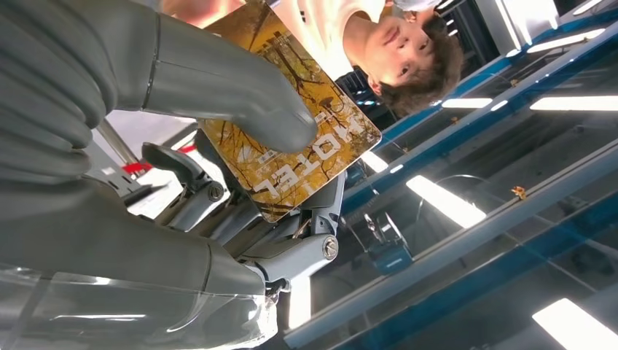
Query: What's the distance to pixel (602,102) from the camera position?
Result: 282.4 cm
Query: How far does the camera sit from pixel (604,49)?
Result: 401.3 cm
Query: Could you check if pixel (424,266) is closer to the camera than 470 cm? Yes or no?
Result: yes
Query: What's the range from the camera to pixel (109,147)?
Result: 173.3 cm
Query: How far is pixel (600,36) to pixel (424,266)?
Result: 408.3 cm
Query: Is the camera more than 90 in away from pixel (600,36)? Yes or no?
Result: yes
